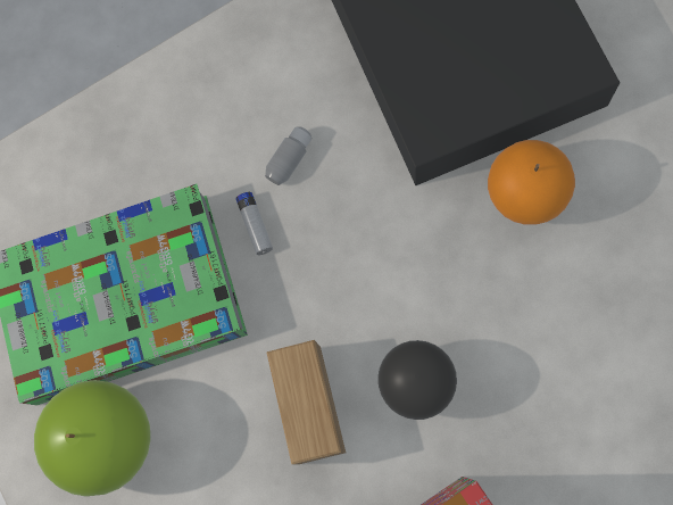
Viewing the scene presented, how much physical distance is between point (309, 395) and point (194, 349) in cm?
10.6

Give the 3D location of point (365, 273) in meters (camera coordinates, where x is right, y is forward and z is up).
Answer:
(0.023, 0.678, -0.016)

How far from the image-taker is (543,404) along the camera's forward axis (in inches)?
25.29

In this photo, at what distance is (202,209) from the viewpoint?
0.669m

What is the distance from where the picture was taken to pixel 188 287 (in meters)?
0.655

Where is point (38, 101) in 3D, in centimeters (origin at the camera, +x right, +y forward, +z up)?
(-50.8, 145.7, 25.6)

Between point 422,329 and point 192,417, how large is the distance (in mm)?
189

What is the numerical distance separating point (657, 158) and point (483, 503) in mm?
339

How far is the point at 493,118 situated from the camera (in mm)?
650

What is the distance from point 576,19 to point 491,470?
1.128 ft

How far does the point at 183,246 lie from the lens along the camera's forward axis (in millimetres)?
663

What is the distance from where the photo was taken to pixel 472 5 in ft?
2.209

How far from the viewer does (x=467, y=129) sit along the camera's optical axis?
650 mm

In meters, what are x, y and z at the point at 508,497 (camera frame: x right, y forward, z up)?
(0.124, 0.629, -0.177)

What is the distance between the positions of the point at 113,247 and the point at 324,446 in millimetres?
225

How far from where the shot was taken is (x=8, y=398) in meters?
0.680

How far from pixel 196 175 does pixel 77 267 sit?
12.2cm

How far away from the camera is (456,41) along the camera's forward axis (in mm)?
667
